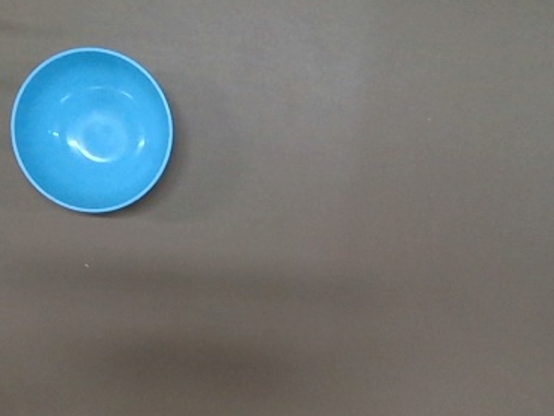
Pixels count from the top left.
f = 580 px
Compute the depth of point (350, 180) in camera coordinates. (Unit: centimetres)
Depth: 55.2 cm.
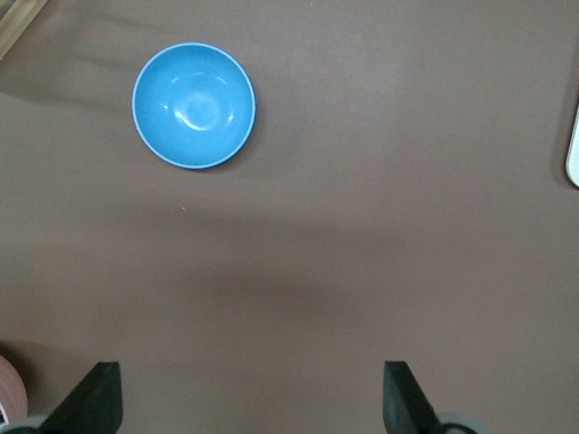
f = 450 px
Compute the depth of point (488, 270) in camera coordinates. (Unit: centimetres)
Depth: 57.0 cm.
